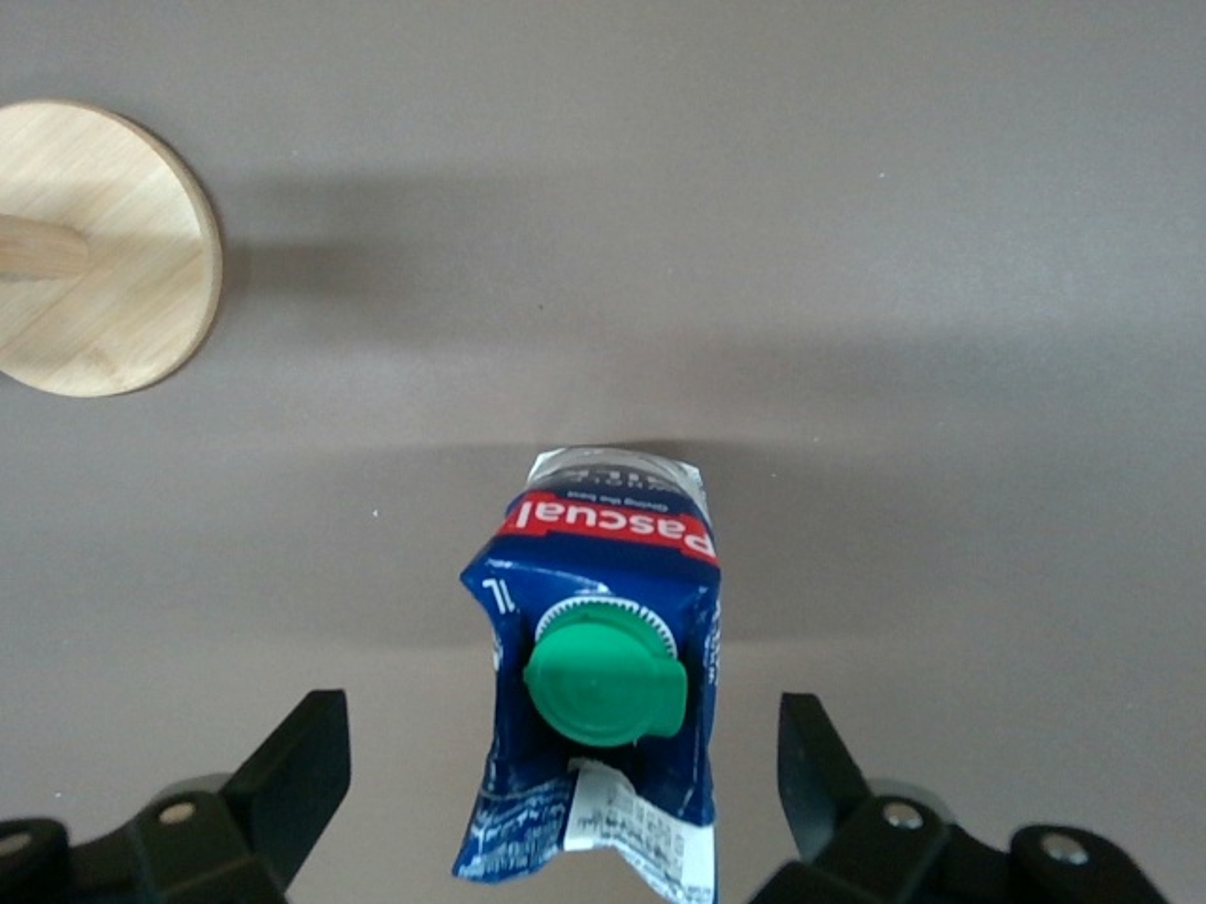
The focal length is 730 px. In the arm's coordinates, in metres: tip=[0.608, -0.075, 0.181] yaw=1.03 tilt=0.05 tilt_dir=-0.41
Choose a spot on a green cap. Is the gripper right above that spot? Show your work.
Green cap: at (605, 678)
Going straight down, the gripper lands at: (563, 736)
Error right in the image ≈ 0.010 m
Error up in the image ≈ 0.016 m
Image right, in the arm's axes = (cos(yaw), sin(yaw)) = (cos(1.03), sin(1.03)) = (0.515, 0.857)
Image up, in the arm's axes = (-sin(yaw), cos(yaw)) = (-0.857, 0.515)
Move = error right * image right + error up * image up = 0.010 * (0.515, 0.857) + 0.016 * (-0.857, 0.515) = (-0.009, 0.017) m
Target = tip + move = (0.608, -0.075) + (-0.009, 0.017) = (0.599, -0.058) m
Distance to move = sqrt((-0.009)^2 + 0.017^2) = 0.019 m
Lined up (within 0.02 m)? 0.019 < 0.02, so yes
